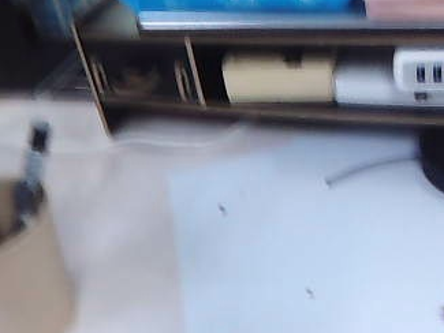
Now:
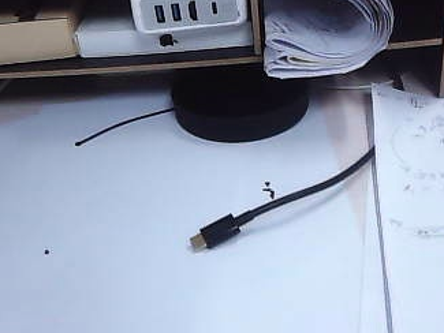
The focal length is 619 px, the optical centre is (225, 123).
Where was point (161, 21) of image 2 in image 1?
[421, 81]
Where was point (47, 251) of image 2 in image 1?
[308, 290]
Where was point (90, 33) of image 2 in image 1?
[348, 81]
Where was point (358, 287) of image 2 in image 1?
out of view
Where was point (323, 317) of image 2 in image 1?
out of view
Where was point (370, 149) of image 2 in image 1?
out of view
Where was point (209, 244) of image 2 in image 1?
out of view
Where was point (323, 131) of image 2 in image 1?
out of view
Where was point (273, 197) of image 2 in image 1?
out of view
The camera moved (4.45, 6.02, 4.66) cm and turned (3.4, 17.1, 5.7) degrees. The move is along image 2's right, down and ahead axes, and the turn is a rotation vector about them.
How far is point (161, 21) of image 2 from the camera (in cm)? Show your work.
Match in image 1: (421, 81)
Lens distortion: small
Without the rotation = (421, 81) rotated by (-3.4, -17.1, -5.7) degrees = (227, 110)
Disparity in y = 110 - 21 = 89 px
Pixels from centre = 110 - 123 = -13 px
Depth = (focal length * move down - pixels from centre * move ahead) / disparity = (619 * 6.02 - (-13) * 4.66) / 89 = (3726.38 - (-60.58)) / 89 = 3786.96 / 89 = 42.6 cm
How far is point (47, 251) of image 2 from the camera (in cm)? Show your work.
Match in image 1: (308, 290)
Lens distortion: small
Without the rotation = (308, 290) rotated by (-3.4, -17.1, -5.7) degrees = (140, 330)
Disparity in x = 140 - 47 = 93 px
Pixels from centre = 140 - 225 = -85 px
Depth = (focal length * move right - pixels from centre * move ahead) / disparity = (619 * 4.45 - (-85) * 4.66) / 93 = (2754.55 - (-396.1)) / 93 = 3150.65 / 93 = 33.9 cm
